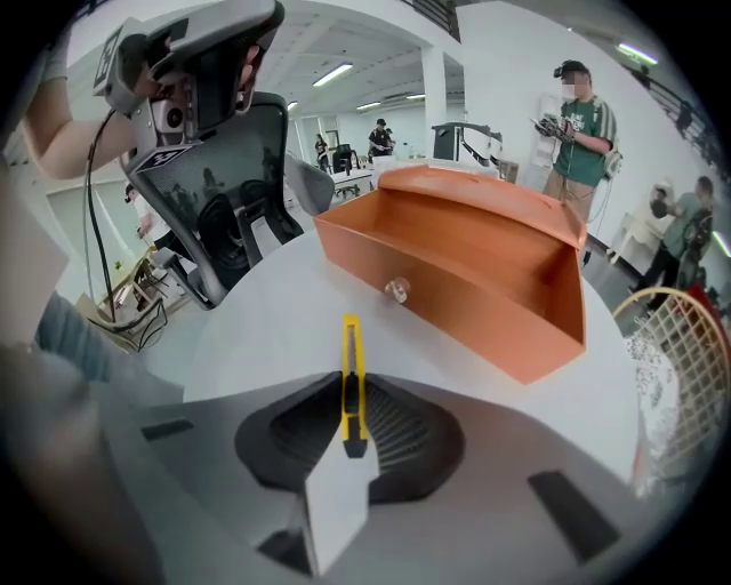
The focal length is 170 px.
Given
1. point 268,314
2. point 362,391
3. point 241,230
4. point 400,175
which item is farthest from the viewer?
point 241,230

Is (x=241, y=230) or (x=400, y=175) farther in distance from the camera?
(x=241, y=230)

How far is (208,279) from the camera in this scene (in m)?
0.448

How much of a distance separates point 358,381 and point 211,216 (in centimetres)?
58.5

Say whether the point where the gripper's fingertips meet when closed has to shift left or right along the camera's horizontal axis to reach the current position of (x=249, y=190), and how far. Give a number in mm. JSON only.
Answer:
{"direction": "left", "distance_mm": 339}

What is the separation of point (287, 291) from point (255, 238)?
1.404 ft

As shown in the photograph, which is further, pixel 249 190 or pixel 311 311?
pixel 249 190

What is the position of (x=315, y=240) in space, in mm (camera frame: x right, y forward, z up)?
(-62, 249, 78)

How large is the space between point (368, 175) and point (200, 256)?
193.3 cm

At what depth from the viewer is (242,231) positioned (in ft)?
1.457

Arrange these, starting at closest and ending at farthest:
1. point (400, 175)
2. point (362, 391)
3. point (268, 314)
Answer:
point (362, 391), point (268, 314), point (400, 175)

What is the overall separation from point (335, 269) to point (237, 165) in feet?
1.713

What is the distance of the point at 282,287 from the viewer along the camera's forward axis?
181 mm

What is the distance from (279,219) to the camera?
1.887 ft

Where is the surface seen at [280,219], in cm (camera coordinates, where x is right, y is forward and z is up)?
(-28.6, 58.3, 26.9)

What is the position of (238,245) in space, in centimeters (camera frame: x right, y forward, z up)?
(-37.9, 47.7, 15.0)

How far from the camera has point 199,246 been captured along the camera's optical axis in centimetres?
39.3

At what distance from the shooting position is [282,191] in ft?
1.808

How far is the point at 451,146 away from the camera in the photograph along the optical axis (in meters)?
1.593

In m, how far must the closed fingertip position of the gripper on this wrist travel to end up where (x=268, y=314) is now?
0.097

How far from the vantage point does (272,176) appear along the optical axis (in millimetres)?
494

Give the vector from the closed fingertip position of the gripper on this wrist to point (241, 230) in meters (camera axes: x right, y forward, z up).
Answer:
(-0.336, 0.334, 0.237)

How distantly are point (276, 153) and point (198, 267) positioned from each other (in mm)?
454

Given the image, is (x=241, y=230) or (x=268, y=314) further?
(x=241, y=230)

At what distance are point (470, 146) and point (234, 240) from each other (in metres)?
2.528

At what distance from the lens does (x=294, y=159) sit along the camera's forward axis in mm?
578
